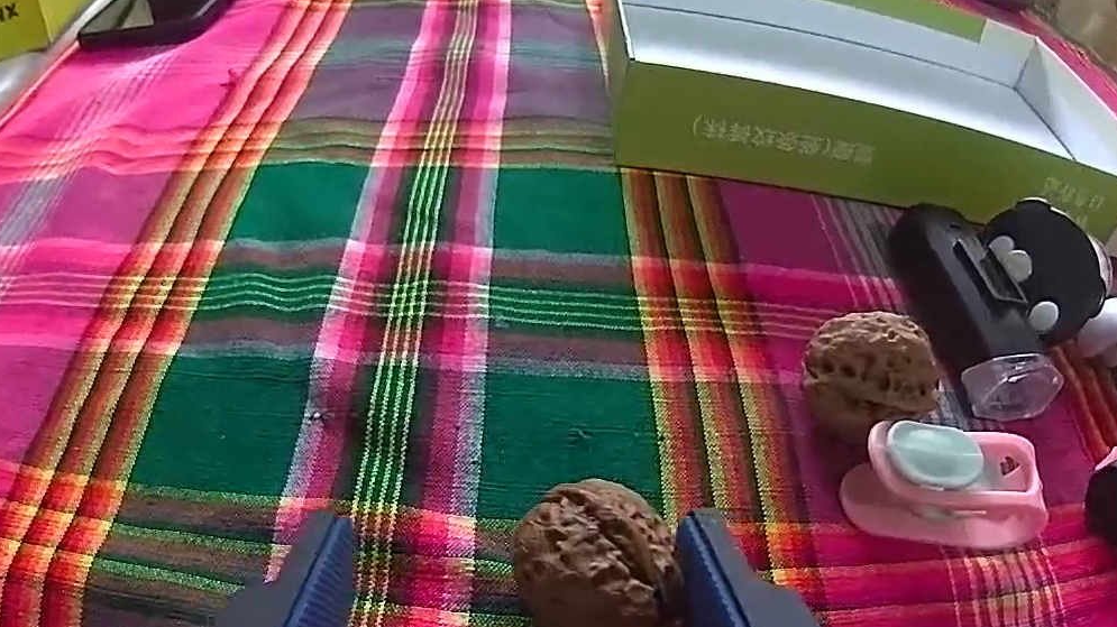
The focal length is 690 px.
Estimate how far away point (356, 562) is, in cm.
12.2
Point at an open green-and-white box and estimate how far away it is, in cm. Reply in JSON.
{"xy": [851, 111], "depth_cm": 17.7}
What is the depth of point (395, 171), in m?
0.204
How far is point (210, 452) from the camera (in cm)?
13.8
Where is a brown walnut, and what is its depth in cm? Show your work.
Pixel: (596, 568)
Endpoints: (512, 568), (676, 568)
Apparent size = 676 − 512 = 164 px
True size ≈ 2.8 cm
Depth = focal length × true size / apparent size = 690 × 2.8 / 164 = 11.8 cm
